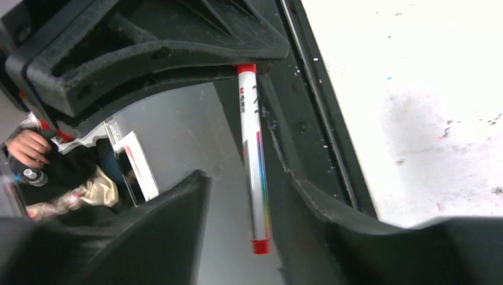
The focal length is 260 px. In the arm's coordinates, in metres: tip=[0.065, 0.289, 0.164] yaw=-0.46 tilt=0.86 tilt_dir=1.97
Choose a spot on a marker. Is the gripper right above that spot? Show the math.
Marker: at (247, 69)
Where the gripper would land: (346, 120)
Gap right in the picture ≈ -0.012 m
Gap up in the picture ≈ 0.056 m
Picture right, in the arm's axes = (cos(yaw), sin(yaw)) = (cos(-0.46), sin(-0.46)) = (0.896, -0.444)
Picture up, in the arm's axes = (-sin(yaw), cos(yaw)) = (0.444, 0.896)
Move = gap right × picture right + gap up × picture up = -0.012 × (0.896, -0.444) + 0.056 × (0.444, 0.896) = (0.014, 0.056) m
Goal = tip + move = (0.065, 0.289) + (0.014, 0.056) = (0.079, 0.345) m
Length of the move = √(0.014² + 0.056²) = 0.058 m
Lined up (within 0.02 m)? 0.058 ≥ 0.02, so no
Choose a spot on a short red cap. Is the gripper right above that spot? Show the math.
Short red cap: at (261, 244)
Where the gripper would land: (346, 120)
Gap right in the picture ≈ 0.025 m (as if seen from straight overhead; perspective puts the point's pixel left of the landing spot)
Gap up in the picture ≈ -0.026 m
Picture right, in the arm's axes = (cos(yaw), sin(yaw)) = (cos(-0.46), sin(-0.46)) = (0.896, -0.444)
Picture up, in the arm's axes = (-sin(yaw), cos(yaw)) = (0.444, 0.896)
Move = gap right × picture right + gap up × picture up = 0.025 × (0.896, -0.444) + (-0.026) × (0.444, 0.896) = (0.011, -0.034) m
Goal = tip + move = (0.065, 0.289) + (0.011, -0.034) = (0.076, 0.255) m
Length of the move = √(0.011² + (-0.034)²) = 0.036 m
Lined up (within 0.02 m)? 0.036 ≥ 0.02, so no
